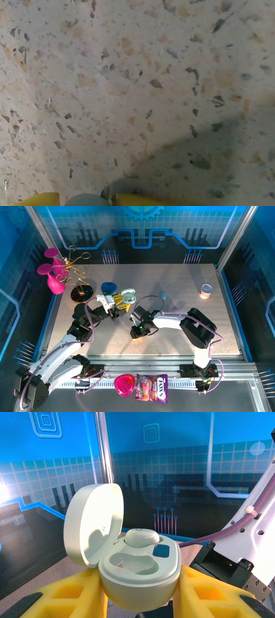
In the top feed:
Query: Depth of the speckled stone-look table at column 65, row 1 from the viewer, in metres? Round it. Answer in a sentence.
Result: That's 0.08 metres.
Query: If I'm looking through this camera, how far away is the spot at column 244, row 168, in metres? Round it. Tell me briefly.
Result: 0.08 metres, roughly.
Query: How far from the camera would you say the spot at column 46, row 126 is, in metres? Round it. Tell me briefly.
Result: Roughly 0.10 metres.
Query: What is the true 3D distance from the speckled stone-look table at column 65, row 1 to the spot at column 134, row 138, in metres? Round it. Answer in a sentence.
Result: It comes to 0.04 metres.
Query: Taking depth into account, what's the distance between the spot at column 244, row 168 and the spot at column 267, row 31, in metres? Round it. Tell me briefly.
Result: About 0.03 metres.
